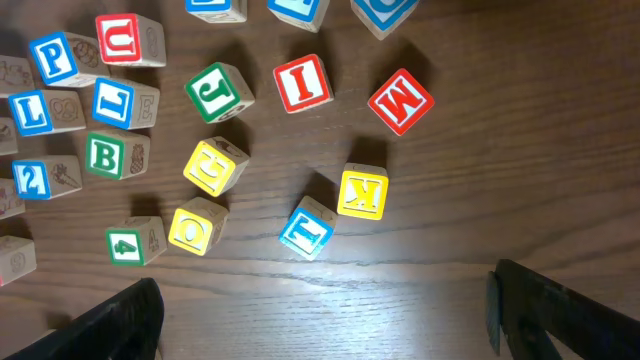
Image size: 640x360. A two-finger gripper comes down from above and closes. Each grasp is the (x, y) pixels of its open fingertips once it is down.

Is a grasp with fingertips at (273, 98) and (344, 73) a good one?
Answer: Yes

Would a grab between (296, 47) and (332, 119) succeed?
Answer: Yes

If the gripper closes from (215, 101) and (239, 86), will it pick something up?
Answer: No

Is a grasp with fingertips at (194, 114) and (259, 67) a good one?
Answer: Yes

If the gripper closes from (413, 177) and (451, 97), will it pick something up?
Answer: No

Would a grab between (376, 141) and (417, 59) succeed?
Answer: Yes

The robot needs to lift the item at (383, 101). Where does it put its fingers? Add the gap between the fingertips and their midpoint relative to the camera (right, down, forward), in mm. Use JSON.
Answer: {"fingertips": [[370, 74], [424, 129]], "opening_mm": 52, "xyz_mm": [55, -51, 219]}

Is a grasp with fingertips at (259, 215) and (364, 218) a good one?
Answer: No

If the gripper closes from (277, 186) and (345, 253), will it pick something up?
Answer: Yes

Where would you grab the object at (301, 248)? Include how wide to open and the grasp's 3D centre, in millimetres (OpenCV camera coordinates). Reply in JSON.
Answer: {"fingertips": [[282, 204], [340, 241]], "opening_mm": 52, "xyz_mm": [-4, 34, 247]}

